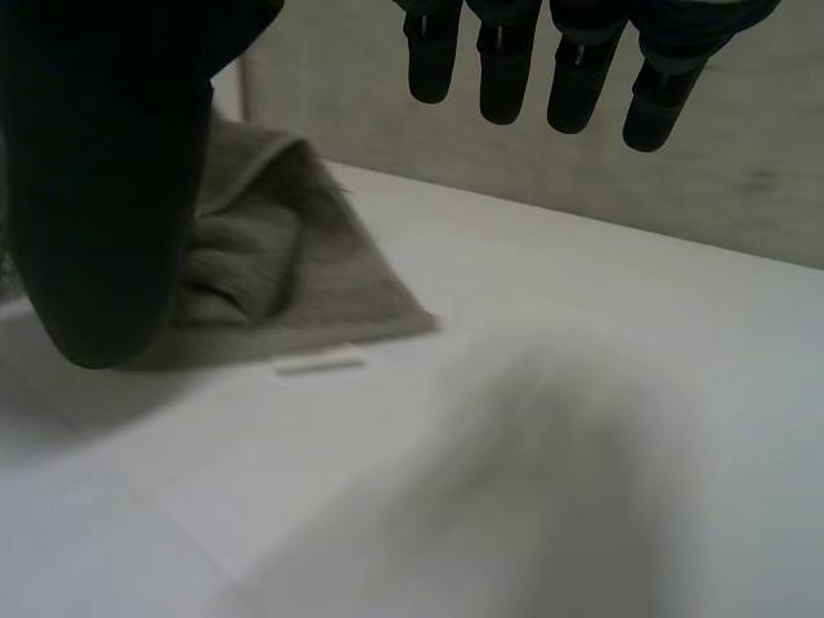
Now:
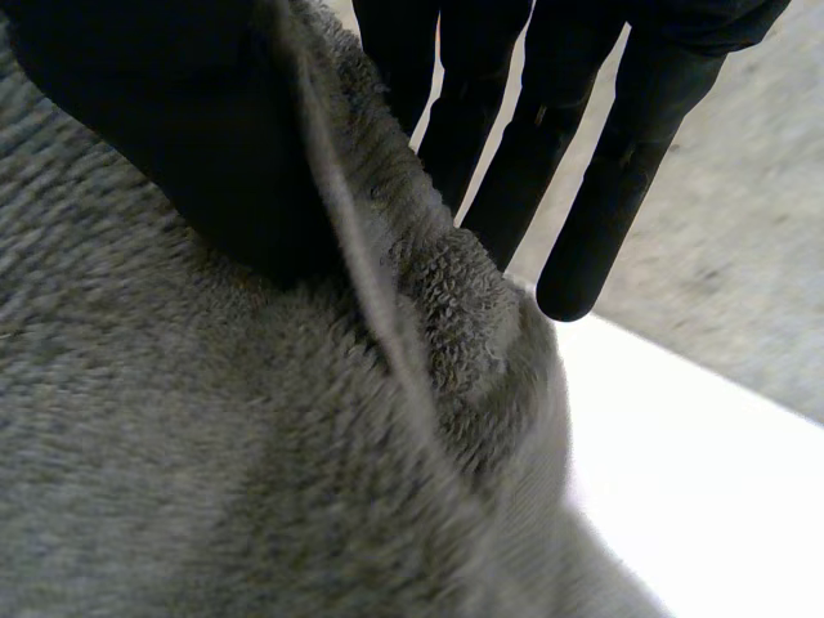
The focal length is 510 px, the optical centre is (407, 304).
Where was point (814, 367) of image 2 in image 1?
out of view
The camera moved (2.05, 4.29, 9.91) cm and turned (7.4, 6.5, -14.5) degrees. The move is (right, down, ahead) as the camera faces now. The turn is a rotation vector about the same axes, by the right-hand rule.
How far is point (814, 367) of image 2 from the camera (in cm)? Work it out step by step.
Same point in image 1: out of view, so can't triangulate
Depth ≈ 40.8 cm
